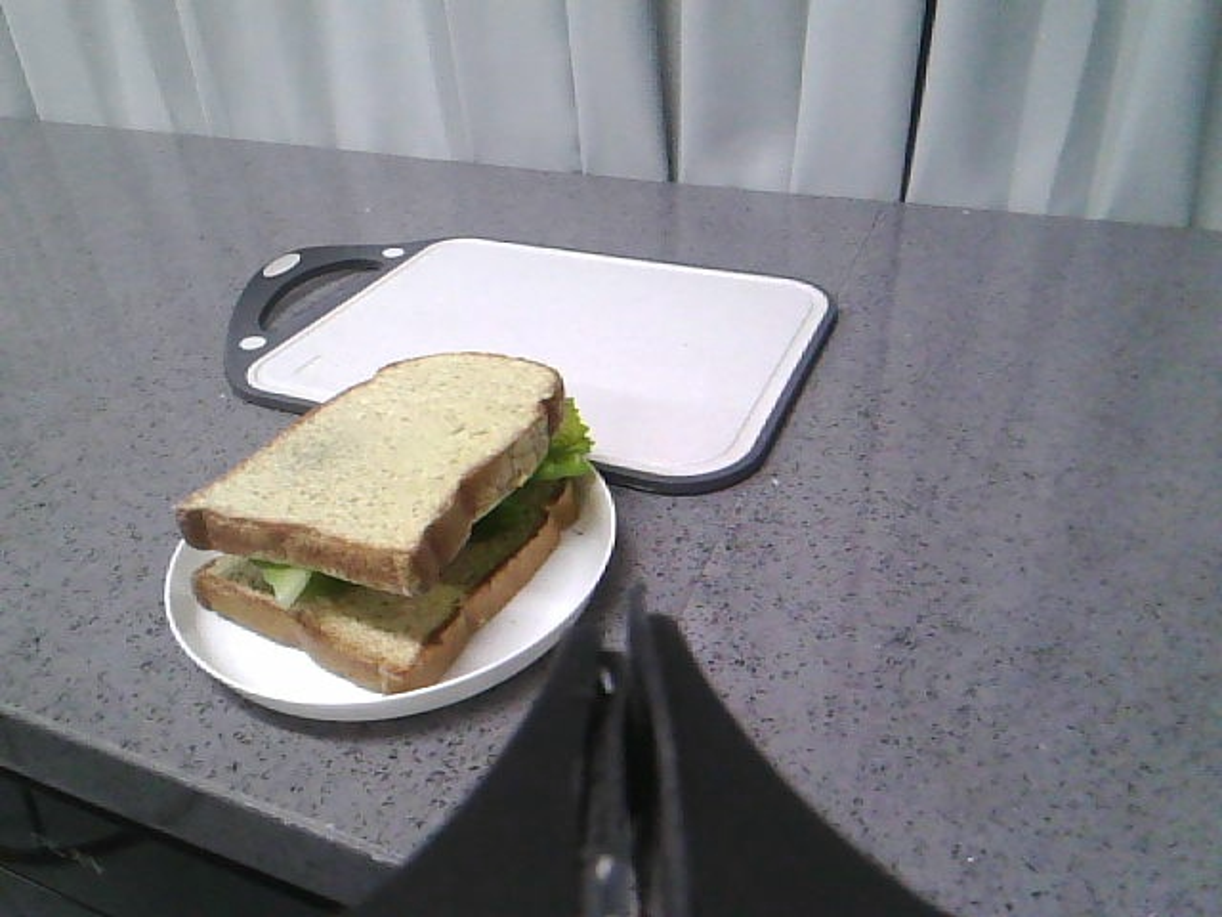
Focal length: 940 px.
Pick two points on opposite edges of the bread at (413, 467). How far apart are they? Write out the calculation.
Actual span: about 13.9 cm
Opposite edges: (281, 562), (552, 370)
Span in pixels = sqrt((552 - 281)^2 + (562 - 370)^2) = 332 px
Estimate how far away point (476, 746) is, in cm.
33.0
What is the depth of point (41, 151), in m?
0.973
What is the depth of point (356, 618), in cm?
35.5
